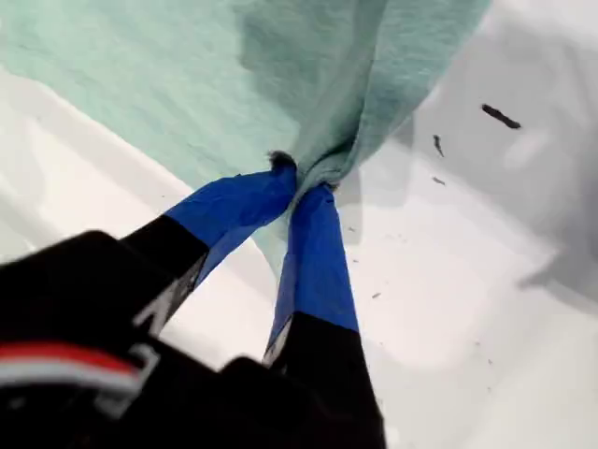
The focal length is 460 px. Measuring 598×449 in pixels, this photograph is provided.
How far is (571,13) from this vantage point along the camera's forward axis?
0.144 m

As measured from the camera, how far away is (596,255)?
19.5cm

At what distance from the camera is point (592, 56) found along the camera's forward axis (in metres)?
0.149
